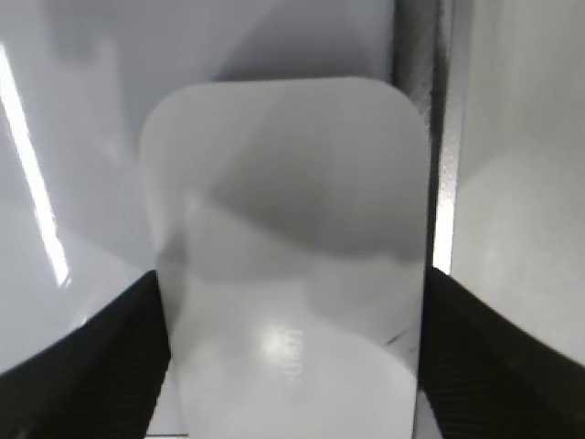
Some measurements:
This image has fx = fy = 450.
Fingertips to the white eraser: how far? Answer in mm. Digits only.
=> 21
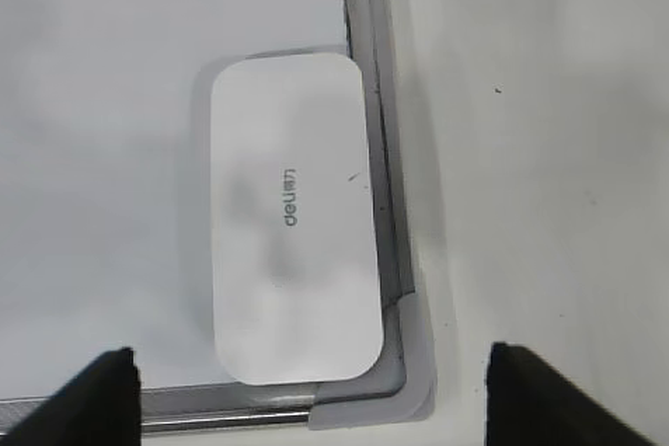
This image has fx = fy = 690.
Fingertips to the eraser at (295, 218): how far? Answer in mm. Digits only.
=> 135
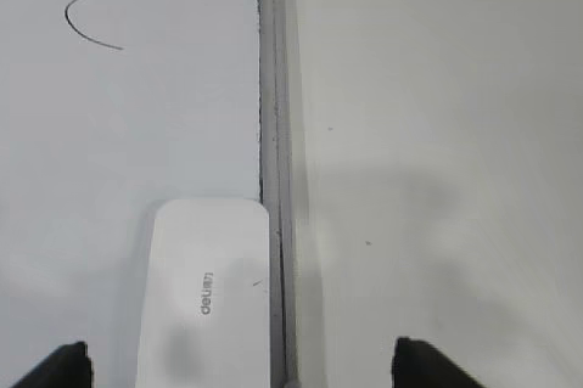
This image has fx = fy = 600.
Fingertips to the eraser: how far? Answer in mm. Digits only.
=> 154
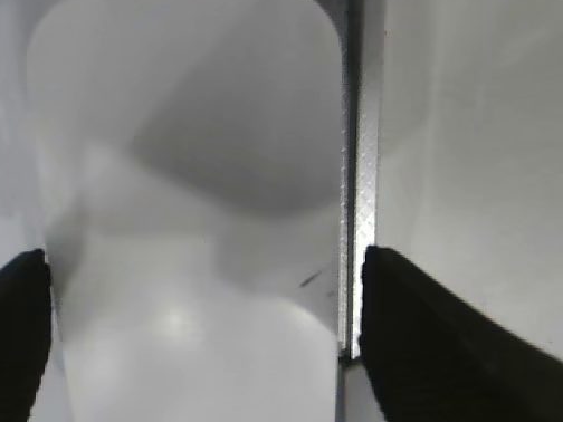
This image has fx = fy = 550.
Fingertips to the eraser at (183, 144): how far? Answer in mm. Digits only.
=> 32
